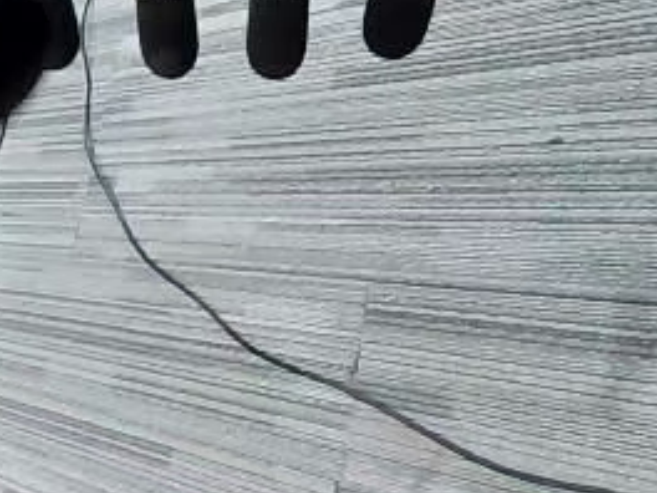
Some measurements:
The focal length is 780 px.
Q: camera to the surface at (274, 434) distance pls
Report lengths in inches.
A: Around 30.7 in
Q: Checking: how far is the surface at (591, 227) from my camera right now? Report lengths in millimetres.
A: Around 641 mm
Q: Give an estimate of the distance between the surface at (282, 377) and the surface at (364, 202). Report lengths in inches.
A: Around 7.6 in
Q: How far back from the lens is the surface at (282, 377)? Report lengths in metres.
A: Around 0.786 m
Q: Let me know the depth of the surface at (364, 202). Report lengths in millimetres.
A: Around 766 mm
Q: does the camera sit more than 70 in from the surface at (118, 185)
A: Nope
